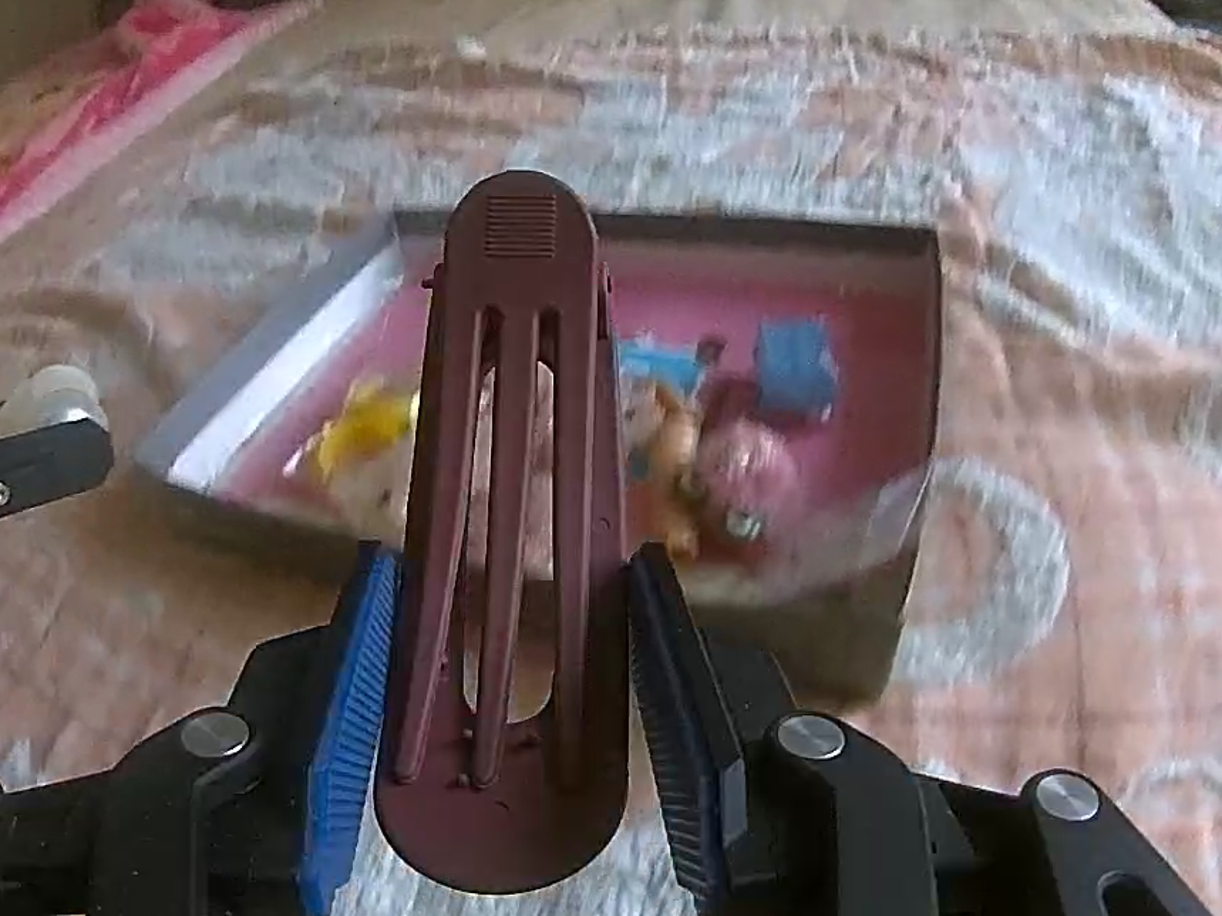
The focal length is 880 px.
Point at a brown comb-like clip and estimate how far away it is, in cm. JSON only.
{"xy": [490, 802], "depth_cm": 9.7}
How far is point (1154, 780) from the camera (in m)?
0.18
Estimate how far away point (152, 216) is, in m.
0.67
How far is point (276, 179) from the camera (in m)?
0.66
